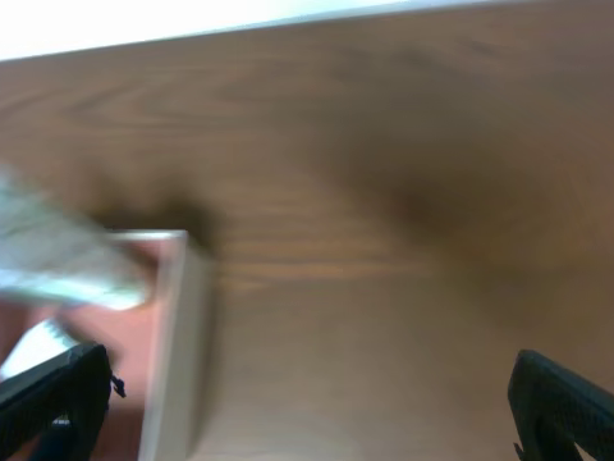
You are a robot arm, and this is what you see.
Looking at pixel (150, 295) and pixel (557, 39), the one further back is pixel (557, 39).
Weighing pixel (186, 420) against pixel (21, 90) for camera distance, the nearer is pixel (186, 420).
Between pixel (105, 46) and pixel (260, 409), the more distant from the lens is pixel (105, 46).
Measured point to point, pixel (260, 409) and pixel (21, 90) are 51.9 cm apart.
